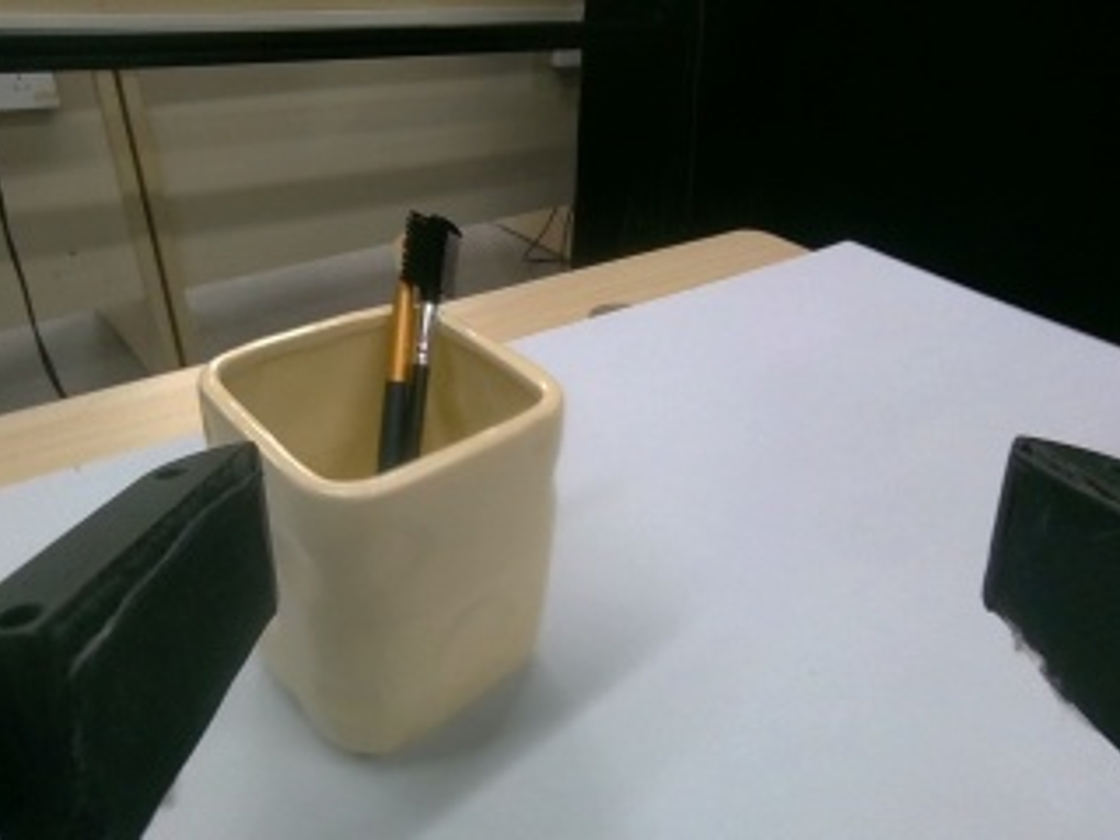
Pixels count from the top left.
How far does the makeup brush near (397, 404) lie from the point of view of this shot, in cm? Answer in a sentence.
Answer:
The depth is 24.1 centimetres.
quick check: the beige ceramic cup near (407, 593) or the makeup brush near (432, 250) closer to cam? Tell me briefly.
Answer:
Looks like the beige ceramic cup.
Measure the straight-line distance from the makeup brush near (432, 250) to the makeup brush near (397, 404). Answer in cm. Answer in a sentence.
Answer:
It comes to 5.1 centimetres.
